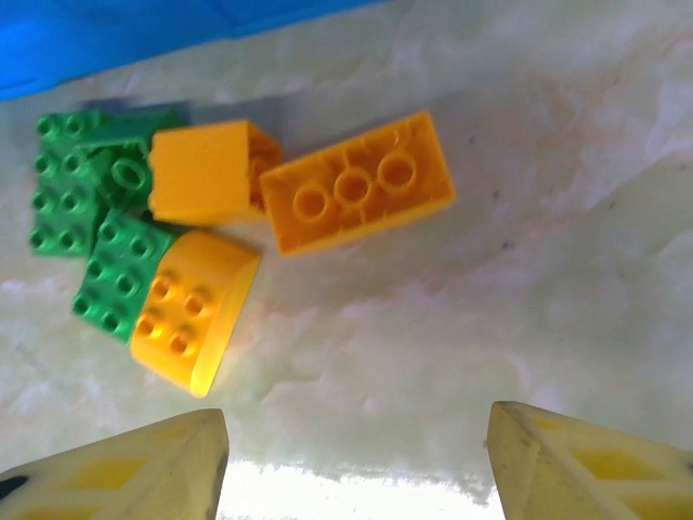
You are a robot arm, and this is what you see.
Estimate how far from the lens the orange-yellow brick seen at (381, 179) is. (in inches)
Estimated at 5.7 inches.
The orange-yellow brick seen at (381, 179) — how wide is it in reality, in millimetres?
Just about 33 millimetres.
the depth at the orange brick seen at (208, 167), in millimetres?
Around 149 millimetres.
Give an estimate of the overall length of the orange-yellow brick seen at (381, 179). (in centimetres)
Roughly 6.4 centimetres at its longest.
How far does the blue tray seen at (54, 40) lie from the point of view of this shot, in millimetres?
150 millimetres.
